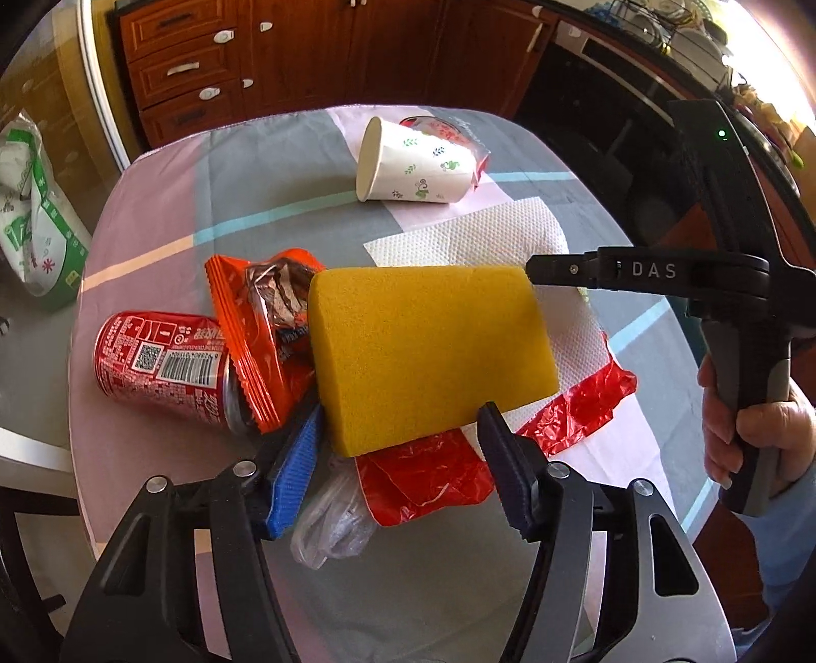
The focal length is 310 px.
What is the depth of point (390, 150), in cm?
19.1
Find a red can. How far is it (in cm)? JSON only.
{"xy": [166, 360], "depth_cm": 11.5}
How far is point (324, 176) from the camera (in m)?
0.251
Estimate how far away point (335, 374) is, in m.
0.100
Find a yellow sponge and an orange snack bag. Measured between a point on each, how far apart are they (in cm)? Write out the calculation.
Yellow sponge: at (412, 348), depth ≈ 11.1 cm
Orange snack bag: at (259, 300), depth ≈ 12.4 cm
Gap in the image plane ≈ 6.7 cm
Depth gap = 12.4 − 11.1 = 1.3 cm
Total distance = √(gap in the image plane² + depth gap²) = √(6.7² + 1.3²) = 6.8 cm
